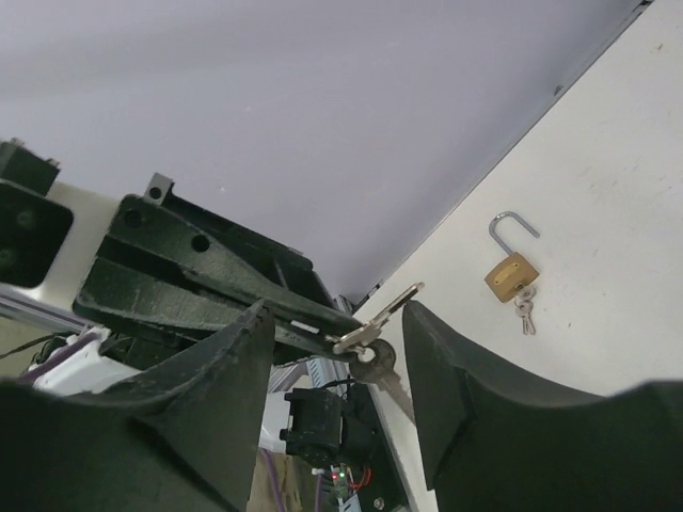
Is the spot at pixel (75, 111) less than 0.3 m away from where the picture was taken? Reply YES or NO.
NO

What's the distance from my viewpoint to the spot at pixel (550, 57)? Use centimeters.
It's 67.8 cm away.

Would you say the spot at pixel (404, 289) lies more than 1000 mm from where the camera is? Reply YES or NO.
NO

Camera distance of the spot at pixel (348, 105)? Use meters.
It's roughly 0.642 m from the lens.

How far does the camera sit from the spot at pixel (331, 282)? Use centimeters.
I'd say 82.2 cm.

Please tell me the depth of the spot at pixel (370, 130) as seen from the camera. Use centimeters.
Looks like 67.3 cm.

